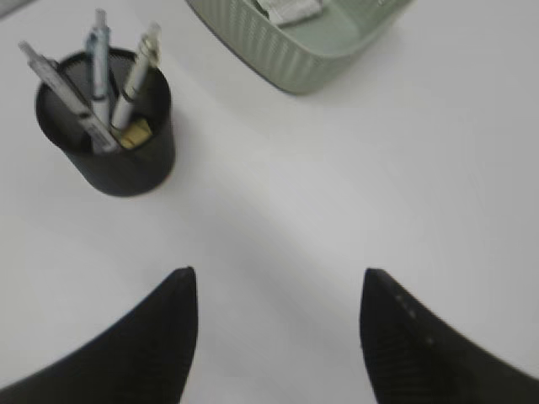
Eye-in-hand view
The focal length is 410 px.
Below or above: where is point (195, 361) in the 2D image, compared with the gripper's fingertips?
In the 2D image, point (195, 361) is below the gripper's fingertips.

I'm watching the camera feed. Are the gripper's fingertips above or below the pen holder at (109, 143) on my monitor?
The gripper's fingertips appear below the pen holder at (109, 143) in the image.

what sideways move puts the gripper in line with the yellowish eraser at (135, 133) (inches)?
The sideways correction needed to align the end effector with the yellowish eraser at (135, 133) is 4in left.

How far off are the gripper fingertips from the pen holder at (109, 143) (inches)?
Distance from the claw tips to the pen holder at (109, 143) is estimated at 9in.

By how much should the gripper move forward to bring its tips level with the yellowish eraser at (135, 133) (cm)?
Only counting the approach direction, the yellowish eraser at (135, 133) is forward of the fingertip plane by 22cm.

